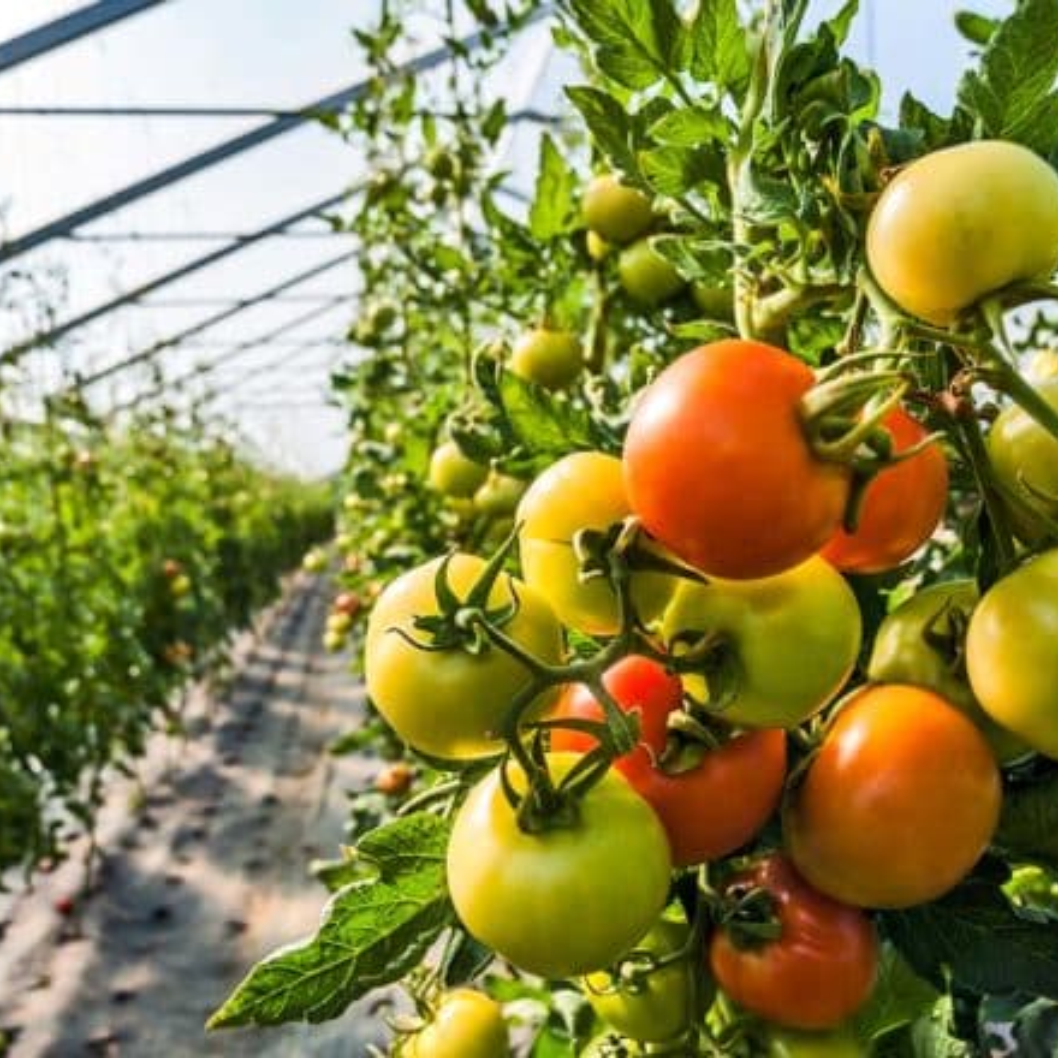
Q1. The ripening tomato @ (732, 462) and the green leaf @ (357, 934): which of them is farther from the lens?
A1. The green leaf.

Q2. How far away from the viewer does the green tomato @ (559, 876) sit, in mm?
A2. It's roughly 366 mm from the lens.

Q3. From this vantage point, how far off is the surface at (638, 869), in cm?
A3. 37.6 cm, roughly.

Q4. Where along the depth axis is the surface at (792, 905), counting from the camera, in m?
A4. Depth: 0.449 m.

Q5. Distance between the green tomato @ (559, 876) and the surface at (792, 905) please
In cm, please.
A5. Roughly 12.6 cm in a straight line.

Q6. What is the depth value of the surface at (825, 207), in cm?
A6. Close to 41.2 cm.

